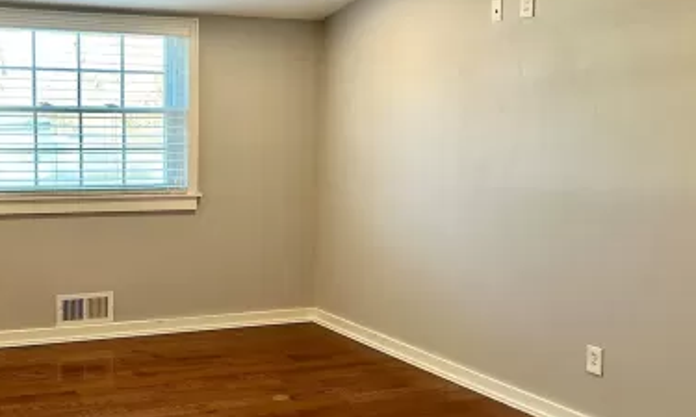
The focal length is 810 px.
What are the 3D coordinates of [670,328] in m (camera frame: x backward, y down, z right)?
(-3.02, 0.42, 1.13)

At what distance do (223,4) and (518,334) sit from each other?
8.54 ft

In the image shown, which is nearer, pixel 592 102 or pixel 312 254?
pixel 592 102

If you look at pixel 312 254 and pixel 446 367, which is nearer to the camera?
pixel 446 367

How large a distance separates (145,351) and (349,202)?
1.55m

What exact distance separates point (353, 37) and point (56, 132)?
6.29ft

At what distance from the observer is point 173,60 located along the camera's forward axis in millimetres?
5081

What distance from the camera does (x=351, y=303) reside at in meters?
5.15

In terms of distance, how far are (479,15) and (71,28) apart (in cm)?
245

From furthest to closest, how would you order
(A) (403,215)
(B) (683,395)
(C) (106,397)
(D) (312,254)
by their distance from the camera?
(D) (312,254), (A) (403,215), (C) (106,397), (B) (683,395)

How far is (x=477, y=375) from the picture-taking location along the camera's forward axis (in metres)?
4.00

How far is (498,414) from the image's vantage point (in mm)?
3653

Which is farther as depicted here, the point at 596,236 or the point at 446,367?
the point at 446,367

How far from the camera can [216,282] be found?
5.28 m

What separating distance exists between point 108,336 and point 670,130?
3.44 metres

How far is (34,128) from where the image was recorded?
15.4 feet

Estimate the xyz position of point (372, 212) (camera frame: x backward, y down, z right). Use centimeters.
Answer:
(-488, 2, 13)

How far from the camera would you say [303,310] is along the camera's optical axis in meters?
5.58

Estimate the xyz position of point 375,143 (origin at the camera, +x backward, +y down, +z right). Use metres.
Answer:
(-4.82, -0.39, 0.16)

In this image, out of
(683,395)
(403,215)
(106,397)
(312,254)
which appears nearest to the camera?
(683,395)

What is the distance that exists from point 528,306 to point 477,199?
572mm

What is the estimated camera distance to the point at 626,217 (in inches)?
125

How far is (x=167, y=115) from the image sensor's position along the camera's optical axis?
508cm
